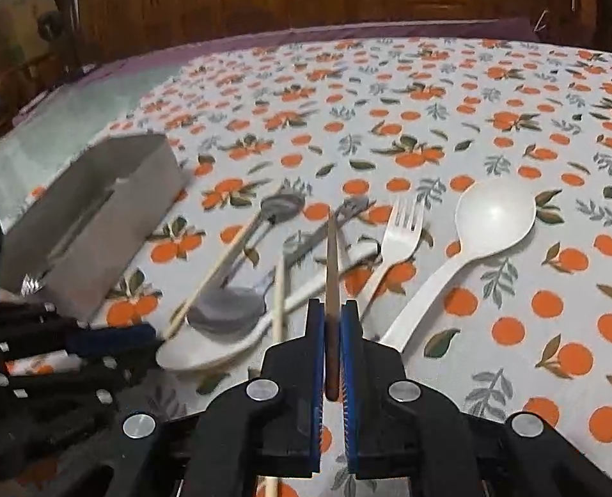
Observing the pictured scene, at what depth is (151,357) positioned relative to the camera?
212mm

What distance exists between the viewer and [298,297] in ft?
0.805

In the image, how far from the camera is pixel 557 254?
223 millimetres

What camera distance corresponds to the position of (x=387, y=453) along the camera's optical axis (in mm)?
66

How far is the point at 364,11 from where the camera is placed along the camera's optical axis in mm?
1123

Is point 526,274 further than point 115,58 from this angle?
No

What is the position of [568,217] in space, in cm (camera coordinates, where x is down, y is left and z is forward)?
(-2.0, -19.2, 24.2)

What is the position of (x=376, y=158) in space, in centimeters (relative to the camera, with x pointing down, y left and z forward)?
(-8.0, -6.3, 33.9)

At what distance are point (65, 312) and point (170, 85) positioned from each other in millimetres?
533

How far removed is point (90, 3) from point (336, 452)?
2190 mm

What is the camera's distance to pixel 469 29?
909mm

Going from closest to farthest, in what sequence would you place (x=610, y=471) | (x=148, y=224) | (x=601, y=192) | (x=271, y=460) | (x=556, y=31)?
(x=271, y=460) → (x=610, y=471) → (x=601, y=192) → (x=148, y=224) → (x=556, y=31)

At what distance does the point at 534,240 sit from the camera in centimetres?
23.5

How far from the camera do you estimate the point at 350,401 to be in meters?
0.079

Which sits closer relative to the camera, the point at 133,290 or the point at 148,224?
the point at 133,290

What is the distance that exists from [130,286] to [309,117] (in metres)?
0.267

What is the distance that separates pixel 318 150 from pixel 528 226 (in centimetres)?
21.1

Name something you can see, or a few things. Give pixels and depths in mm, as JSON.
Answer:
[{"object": "dark brown chopstick", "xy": [332, 271], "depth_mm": 142}]
